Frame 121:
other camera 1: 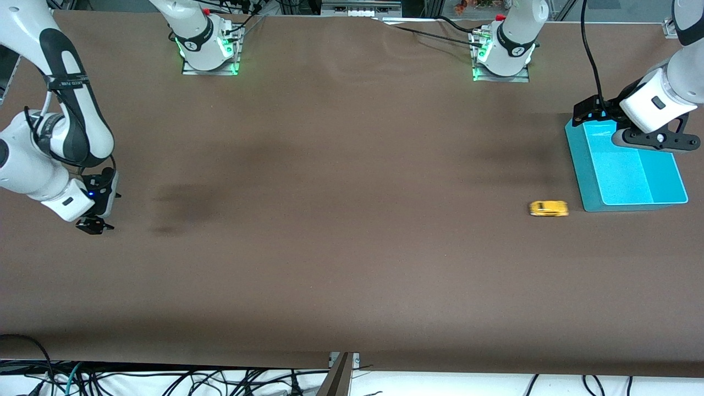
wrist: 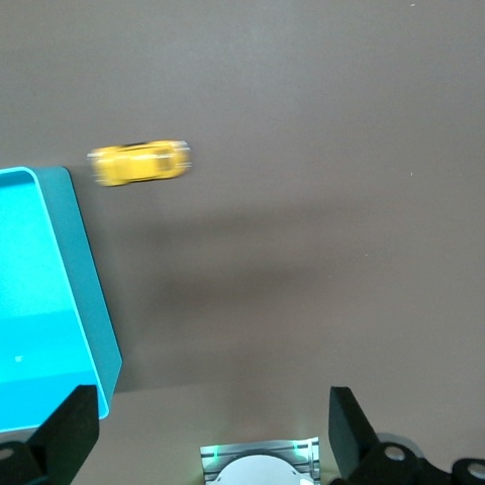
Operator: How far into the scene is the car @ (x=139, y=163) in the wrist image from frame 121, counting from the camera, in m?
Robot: 0.497 m.
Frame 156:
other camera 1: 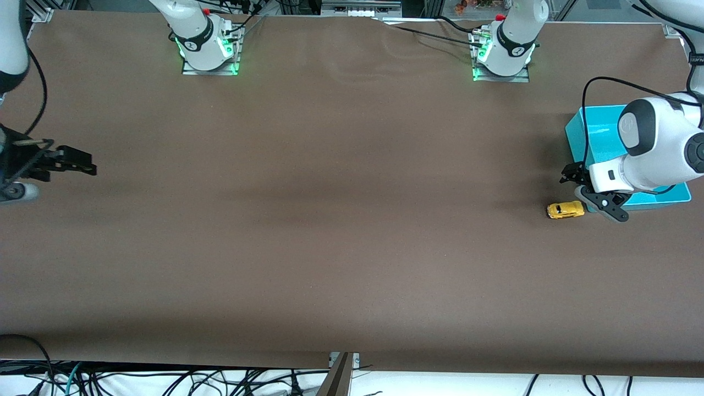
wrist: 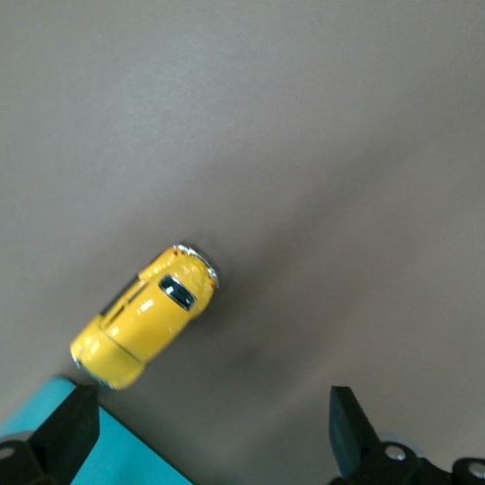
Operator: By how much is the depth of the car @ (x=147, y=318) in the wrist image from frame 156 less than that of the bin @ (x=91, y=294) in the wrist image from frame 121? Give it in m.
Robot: 0.260 m.
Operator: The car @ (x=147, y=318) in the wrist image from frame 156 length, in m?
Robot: 0.101 m.
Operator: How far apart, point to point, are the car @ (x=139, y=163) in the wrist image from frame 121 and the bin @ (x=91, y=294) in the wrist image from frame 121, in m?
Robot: 0.178 m.
